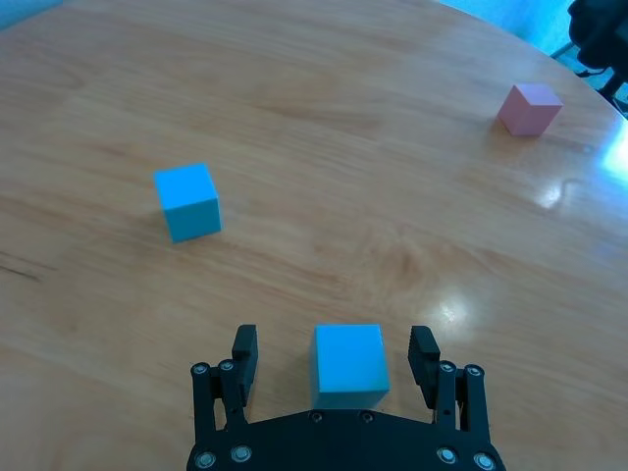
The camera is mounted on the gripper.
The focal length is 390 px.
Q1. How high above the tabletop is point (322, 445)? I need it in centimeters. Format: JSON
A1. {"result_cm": 8.0}

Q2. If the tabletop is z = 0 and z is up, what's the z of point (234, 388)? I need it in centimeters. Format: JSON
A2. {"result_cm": 5.5}

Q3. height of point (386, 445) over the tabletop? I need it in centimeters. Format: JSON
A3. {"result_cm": 8.1}

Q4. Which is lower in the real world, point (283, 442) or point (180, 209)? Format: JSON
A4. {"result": "point (180, 209)"}

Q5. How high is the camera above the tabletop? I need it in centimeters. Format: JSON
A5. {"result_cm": 19.1}

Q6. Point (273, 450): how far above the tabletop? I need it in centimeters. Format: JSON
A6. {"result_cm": 7.9}

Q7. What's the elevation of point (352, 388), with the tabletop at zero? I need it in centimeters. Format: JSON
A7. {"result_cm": 3.1}

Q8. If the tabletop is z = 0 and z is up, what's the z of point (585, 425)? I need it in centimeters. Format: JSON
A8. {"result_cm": 0.0}

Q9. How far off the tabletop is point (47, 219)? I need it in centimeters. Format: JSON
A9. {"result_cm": 0.0}

